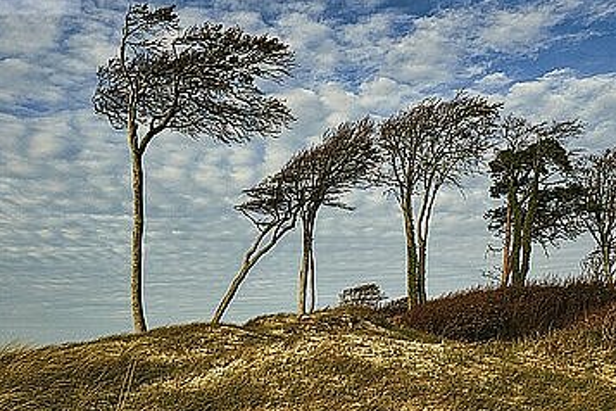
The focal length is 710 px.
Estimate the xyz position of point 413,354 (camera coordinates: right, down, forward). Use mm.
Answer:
(1342, 1900, 8867)

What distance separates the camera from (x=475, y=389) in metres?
7.24

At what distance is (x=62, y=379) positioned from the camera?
7.05 meters

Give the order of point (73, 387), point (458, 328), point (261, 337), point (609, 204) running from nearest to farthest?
point (73, 387)
point (261, 337)
point (458, 328)
point (609, 204)

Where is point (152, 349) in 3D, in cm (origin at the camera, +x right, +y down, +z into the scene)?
(-204, 190, 932)

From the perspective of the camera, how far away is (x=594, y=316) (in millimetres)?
10925

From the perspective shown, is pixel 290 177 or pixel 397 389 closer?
pixel 397 389

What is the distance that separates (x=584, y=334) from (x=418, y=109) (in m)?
10.9

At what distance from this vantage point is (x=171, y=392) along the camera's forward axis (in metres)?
6.67

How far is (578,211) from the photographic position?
2350 cm

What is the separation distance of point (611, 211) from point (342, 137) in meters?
10.4

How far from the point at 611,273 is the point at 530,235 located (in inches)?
109

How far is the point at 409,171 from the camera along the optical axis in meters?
20.1

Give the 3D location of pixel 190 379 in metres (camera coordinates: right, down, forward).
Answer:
(-1.28, 1.89, 7.69)

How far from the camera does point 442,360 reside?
8671 mm

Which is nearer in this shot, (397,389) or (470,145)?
(397,389)

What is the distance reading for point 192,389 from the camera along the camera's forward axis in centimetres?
699

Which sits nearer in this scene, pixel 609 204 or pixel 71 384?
pixel 71 384

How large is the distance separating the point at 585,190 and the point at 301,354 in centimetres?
1760

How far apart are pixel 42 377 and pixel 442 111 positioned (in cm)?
1526

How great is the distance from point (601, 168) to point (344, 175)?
9648 millimetres

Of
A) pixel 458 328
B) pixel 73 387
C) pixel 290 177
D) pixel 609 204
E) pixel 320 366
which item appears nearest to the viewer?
pixel 73 387

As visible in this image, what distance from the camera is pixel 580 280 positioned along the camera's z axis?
1434 cm
